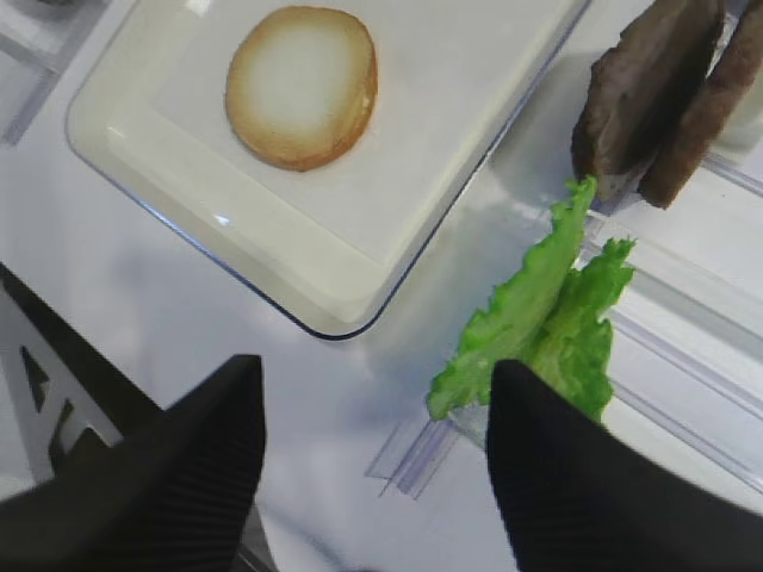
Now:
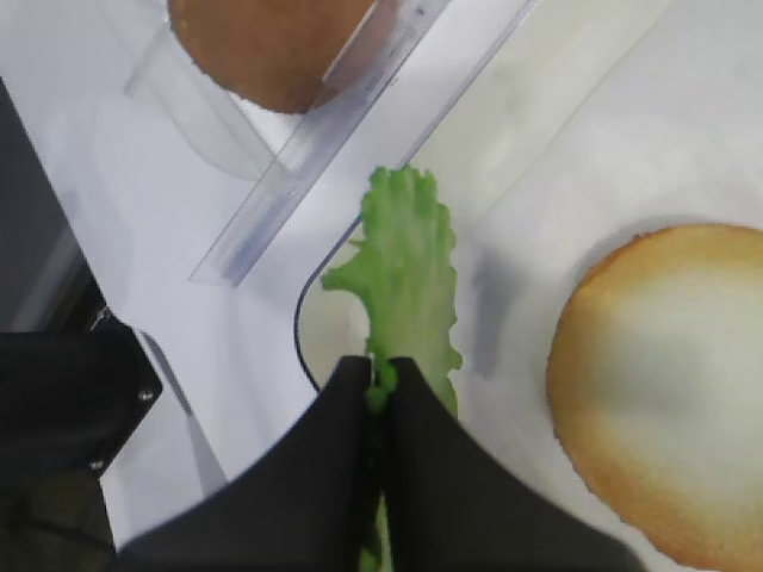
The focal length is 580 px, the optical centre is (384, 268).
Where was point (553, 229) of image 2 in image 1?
[219, 40]
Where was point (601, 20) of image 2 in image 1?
out of view
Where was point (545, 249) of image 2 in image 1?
[216, 52]
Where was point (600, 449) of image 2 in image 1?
[249, 129]
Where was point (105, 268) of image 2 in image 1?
out of view
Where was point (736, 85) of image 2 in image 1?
out of view
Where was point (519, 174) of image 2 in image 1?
[197, 16]
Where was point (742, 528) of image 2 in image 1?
[313, 137]
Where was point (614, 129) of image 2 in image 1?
out of view
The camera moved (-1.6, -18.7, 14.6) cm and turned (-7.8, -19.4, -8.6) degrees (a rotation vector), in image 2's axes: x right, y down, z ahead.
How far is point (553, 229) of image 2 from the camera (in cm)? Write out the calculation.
Same point in image 1: (219, 40)
Lens distortion: small
Without the rotation = (219, 40) rotated by (7.8, 19.4, 8.6) degrees = (458, -58)
Shift in y = -58 - 229 = -287 px
Pixels from centre = -58 - 268 = -326 px
Depth = (focal length * move down - pixels from centre * move ahead) / shift = (580 * (-18.7) - (-326) * 14.6) / (-287) = (-10846 - (-4759.6)) / (-287) = -6086.4 / (-287) = 21.2 cm
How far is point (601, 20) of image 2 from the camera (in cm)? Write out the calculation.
Same point in image 1: out of view, so can't triangulate
Estimated depth ≈ 21.1 cm
